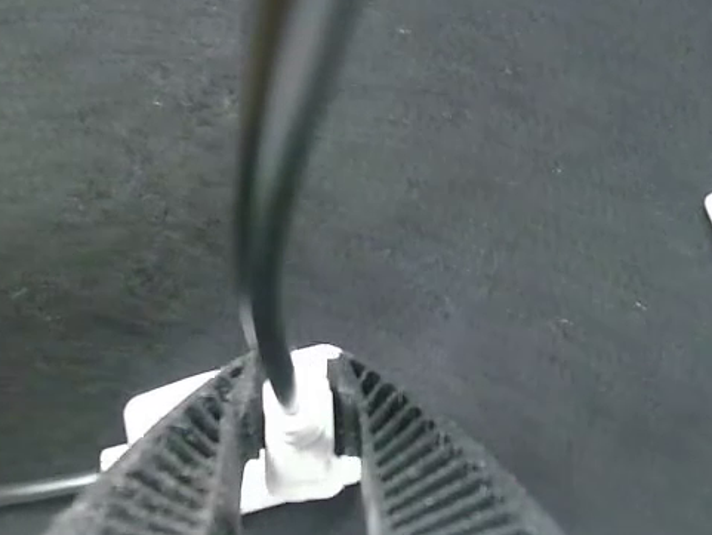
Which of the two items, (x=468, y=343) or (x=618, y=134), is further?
(x=618, y=134)

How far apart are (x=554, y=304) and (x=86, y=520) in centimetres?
12.6

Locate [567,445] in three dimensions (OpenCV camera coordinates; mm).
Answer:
(53, 45, 165)

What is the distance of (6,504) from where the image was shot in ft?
0.46

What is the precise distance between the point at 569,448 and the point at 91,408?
114mm

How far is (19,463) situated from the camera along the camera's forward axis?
142 millimetres

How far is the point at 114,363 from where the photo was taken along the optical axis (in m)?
0.15

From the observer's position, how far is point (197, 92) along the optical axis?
170 mm

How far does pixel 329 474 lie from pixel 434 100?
0.11 metres

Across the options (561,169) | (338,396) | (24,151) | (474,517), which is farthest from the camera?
(561,169)

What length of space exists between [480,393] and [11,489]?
4.21 inches

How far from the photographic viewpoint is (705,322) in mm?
182

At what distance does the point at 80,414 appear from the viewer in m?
0.15

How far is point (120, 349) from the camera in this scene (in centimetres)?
15.1

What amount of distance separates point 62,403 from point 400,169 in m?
0.10

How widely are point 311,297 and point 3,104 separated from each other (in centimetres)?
8.4

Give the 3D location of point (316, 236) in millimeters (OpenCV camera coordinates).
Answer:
(-10, -8, 167)

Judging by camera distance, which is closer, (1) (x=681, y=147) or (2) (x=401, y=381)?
(2) (x=401, y=381)

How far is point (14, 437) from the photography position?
143mm

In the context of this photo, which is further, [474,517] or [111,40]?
[111,40]

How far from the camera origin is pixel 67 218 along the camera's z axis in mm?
157

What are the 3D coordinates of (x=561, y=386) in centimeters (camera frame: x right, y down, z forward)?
(5.3, 3.0, 16.9)

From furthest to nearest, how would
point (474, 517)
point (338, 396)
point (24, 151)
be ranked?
point (24, 151) > point (338, 396) > point (474, 517)
